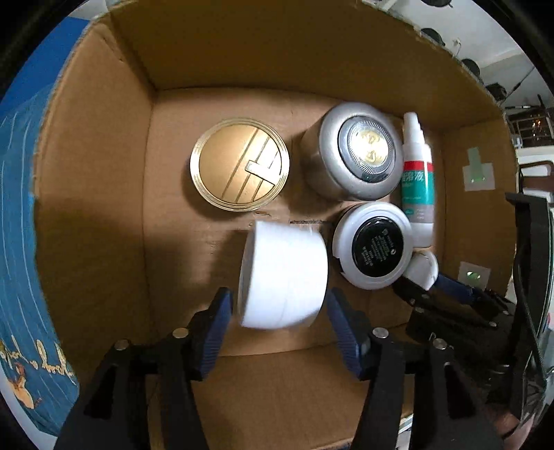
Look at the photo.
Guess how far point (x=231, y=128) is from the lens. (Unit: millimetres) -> 123mm
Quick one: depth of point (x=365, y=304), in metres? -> 0.190m
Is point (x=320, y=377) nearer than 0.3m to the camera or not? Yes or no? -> yes
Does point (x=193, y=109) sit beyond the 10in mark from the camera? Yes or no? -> no
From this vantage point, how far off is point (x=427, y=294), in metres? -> 0.133m
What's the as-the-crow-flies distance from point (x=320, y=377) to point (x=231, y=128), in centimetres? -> 19.1cm
